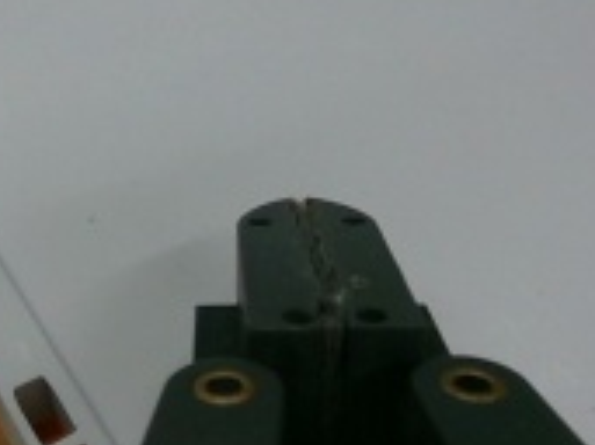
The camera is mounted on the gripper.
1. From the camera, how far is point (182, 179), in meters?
about 0.13 m
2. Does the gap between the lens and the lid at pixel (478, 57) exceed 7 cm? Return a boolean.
true
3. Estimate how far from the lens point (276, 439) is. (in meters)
about 0.06 m
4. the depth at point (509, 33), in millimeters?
about 170 mm
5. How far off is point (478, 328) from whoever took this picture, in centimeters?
about 11 cm
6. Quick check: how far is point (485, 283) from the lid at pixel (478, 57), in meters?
about 0.06 m
